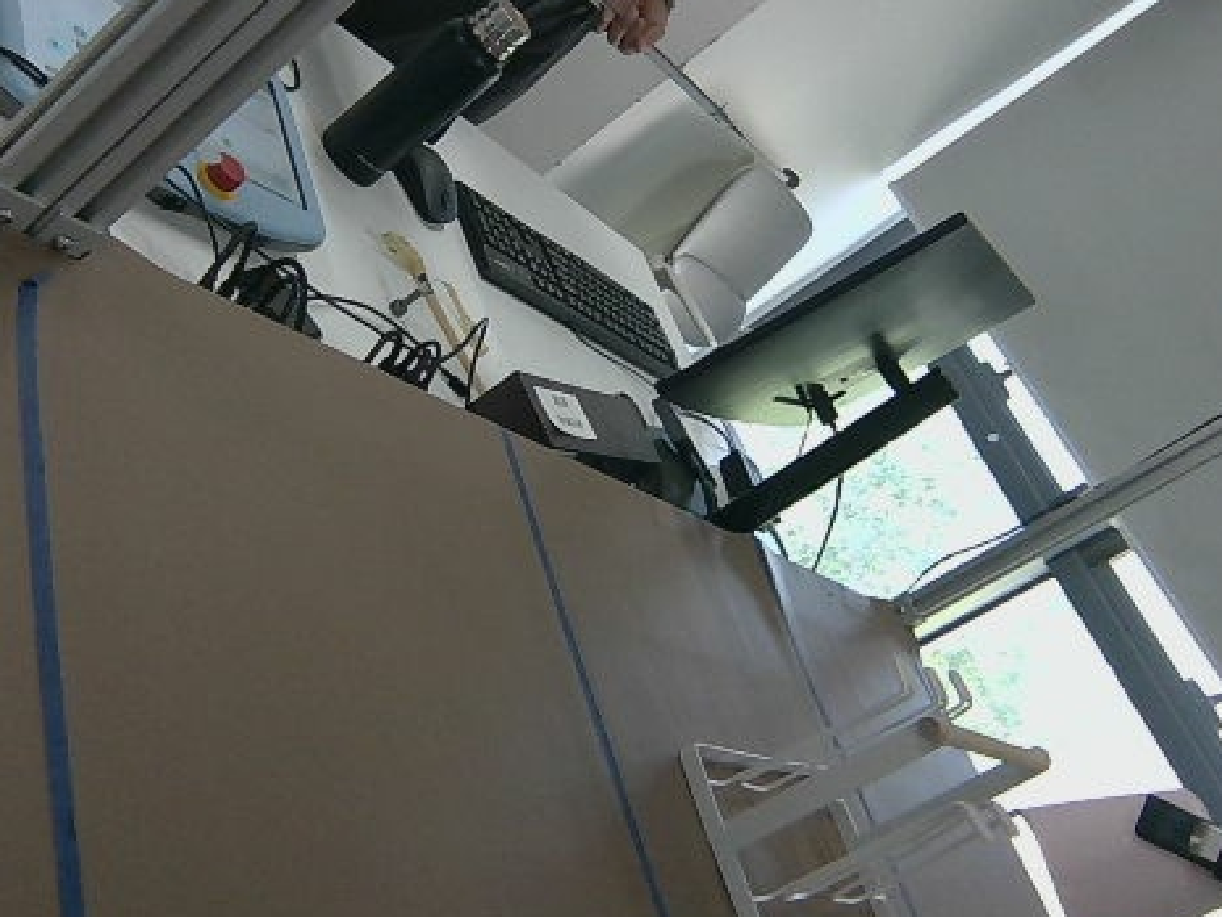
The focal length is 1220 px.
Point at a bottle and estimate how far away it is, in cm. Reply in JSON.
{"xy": [413, 106], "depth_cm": 116.8}
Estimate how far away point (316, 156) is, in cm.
117.7
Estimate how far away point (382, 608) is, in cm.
66.3
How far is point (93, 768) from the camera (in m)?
0.46
